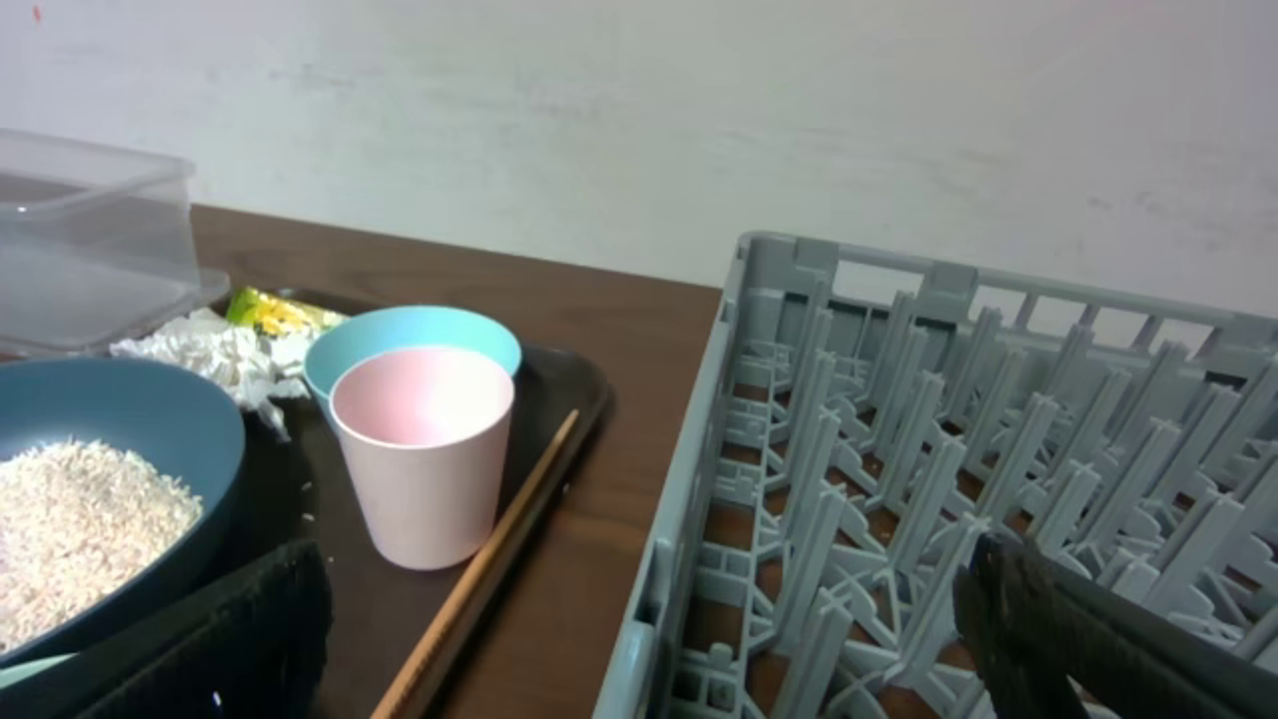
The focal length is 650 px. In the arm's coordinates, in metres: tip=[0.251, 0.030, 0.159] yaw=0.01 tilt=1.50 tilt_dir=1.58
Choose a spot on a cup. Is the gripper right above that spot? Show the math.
Cup: at (422, 450)
Spot straight below the gripper: below the image
Offset right in the image ~ -0.074 m
Offset up in the image ~ 0.127 m
Image right, in the arm's axes = (cos(yaw), sin(yaw)) = (cos(0.01), sin(0.01)) = (1.000, 0.010)
Image up, in the arm's axes = (-sin(yaw), cos(yaw)) = (-0.010, 1.000)
Move = offset right * image right + offset up * image up = -0.074 * (1.000, 0.010) + 0.127 * (-0.010, 1.000) = (-0.075, 0.126) m
Target = tip + move = (0.251, 0.030) + (-0.075, 0.126) = (0.176, 0.156) m
Distance to move = sqrt((-0.075)**2 + 0.126**2) = 0.147 m
Lined up (within 0.02 m)? 0.147 >= 0.02, so no
